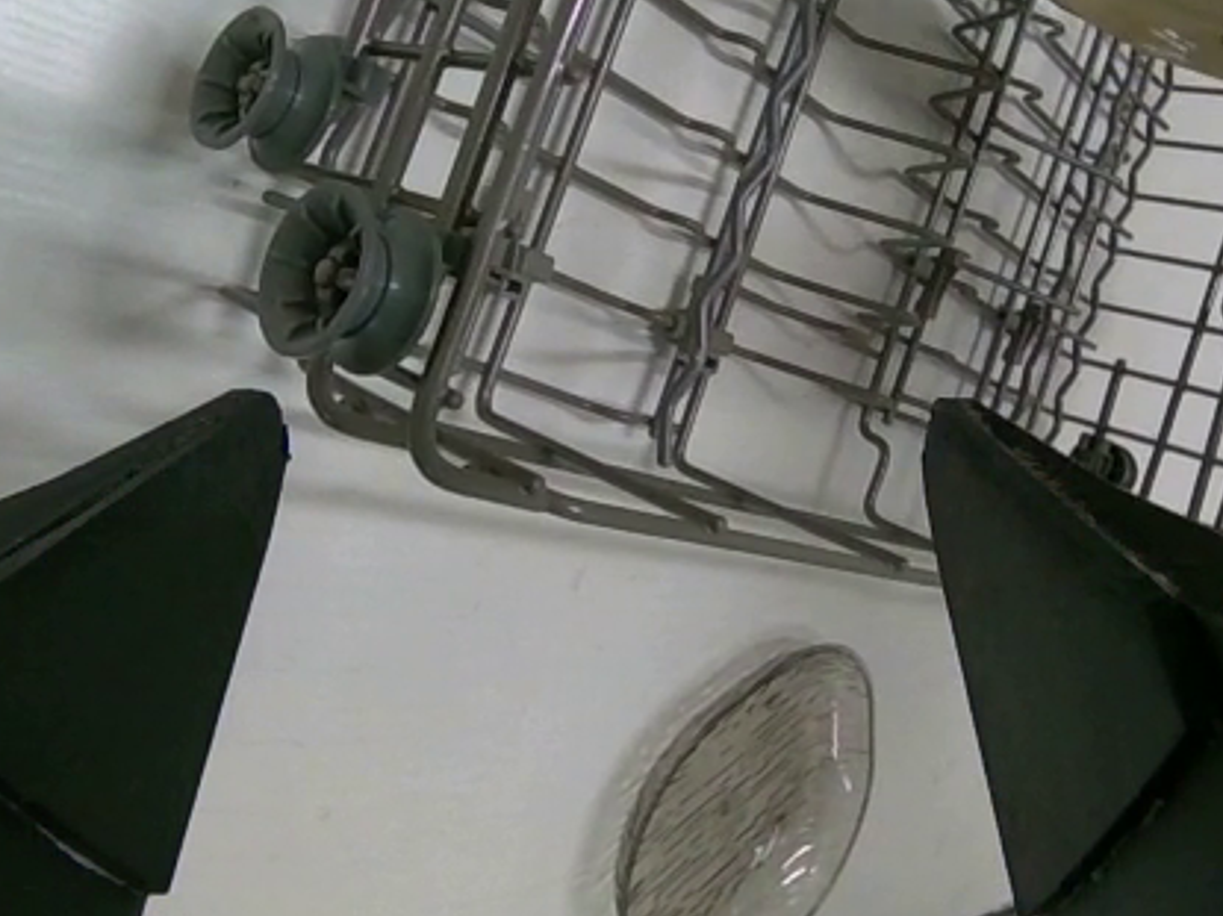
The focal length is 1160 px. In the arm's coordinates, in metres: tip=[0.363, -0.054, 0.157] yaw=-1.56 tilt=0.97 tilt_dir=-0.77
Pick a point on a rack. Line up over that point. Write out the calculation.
Rack: pixel (761, 154)
Where the gripper would land: (371, 336)
Offset right in the picture ≈ 0.201 m
Offset up in the picture ≈ 0.000 m
Picture right, in the arm's axes = (cos(yaw), sin(yaw)) = (cos(-1.56), sin(-1.56)) = (0.011, -1.000)
Picture up, in the arm's axes = (-sin(yaw), cos(yaw)) = (1.000, 0.011)
Move = offset right * picture right + offset up * picture up = 0.201 * (0.011, -1.000) + 0.000 * (1.000, 0.011) = (0.002, -0.201) m
Target = tip + move = (0.363, -0.054) + (0.002, -0.201) = (0.365, -0.255) m
Distance to move = sqrt(0.002^2 + (-0.201)^2) = 0.201 m
Lined up already (within 0.02 m)? 0.201 >= 0.02, so no
